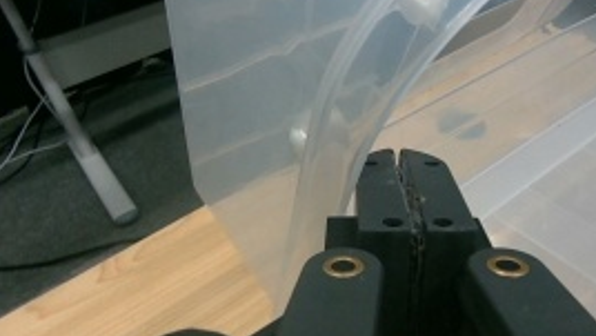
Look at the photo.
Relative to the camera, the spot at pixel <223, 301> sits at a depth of 35.9 cm.
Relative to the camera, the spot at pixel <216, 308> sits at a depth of 35.5 cm.
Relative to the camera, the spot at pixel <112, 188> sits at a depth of 149.4 cm.
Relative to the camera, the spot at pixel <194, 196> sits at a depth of 146.8 cm.
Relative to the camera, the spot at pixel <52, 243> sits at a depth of 139.2 cm.
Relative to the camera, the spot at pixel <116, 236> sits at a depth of 137.9 cm.
